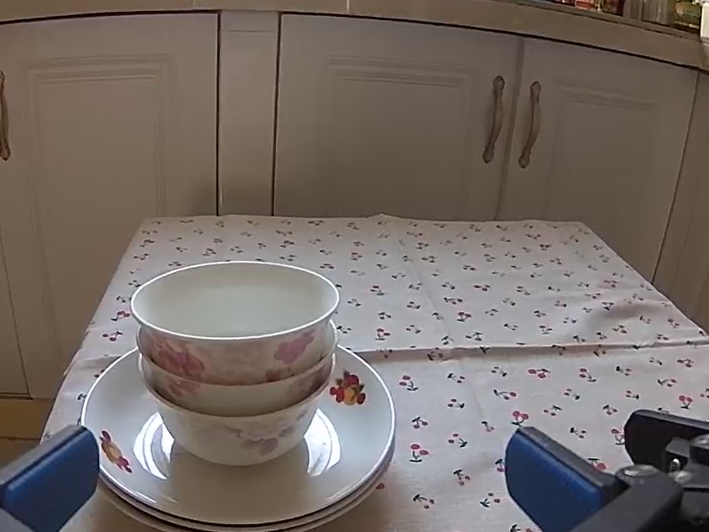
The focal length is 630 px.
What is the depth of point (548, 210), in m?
1.03
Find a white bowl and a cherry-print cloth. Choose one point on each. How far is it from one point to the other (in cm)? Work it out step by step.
White bowl: pixel (223, 400), depth: about 30.1 cm
Cherry-print cloth: pixel (493, 328), depth: about 53.1 cm
Difference across the image: about 20.7 cm
Depth difference = 53.1 - 30.1 = 23.0 cm
Distance = sqrt(difference across the image^2 + depth difference^2) = sqrt(20.7^2 + 23.0^2) = 30.9 cm
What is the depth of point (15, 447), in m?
1.11
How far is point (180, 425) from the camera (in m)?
0.32
